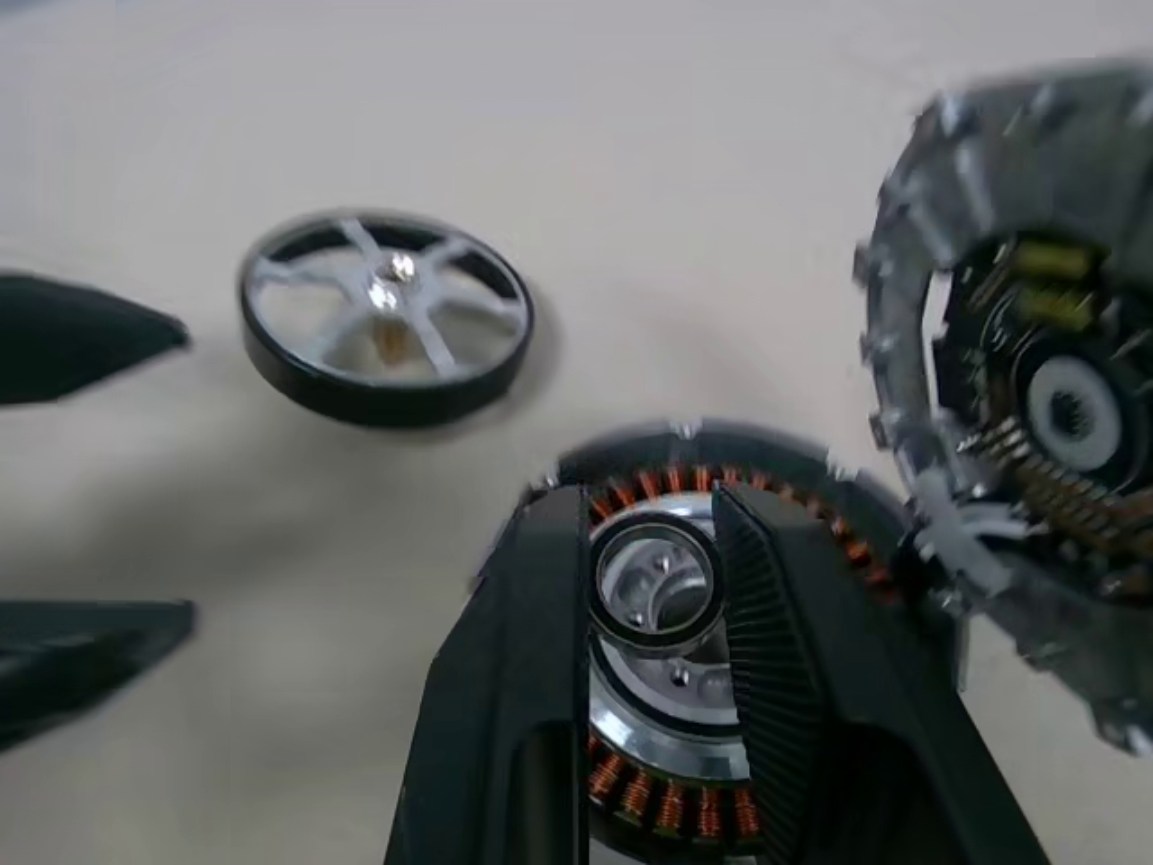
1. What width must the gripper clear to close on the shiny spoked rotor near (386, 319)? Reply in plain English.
To fit around the shiny spoked rotor near (386, 319), the fingers should spread 8.0 cm.
